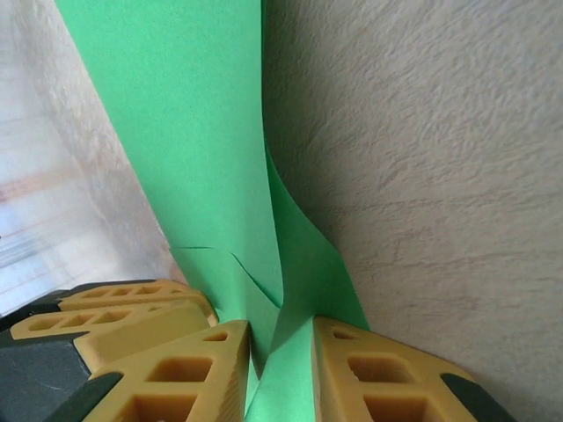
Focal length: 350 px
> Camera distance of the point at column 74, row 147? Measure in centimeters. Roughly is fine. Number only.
18
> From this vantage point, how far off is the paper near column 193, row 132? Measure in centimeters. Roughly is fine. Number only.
9
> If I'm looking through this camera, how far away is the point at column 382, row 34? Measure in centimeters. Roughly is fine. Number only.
5
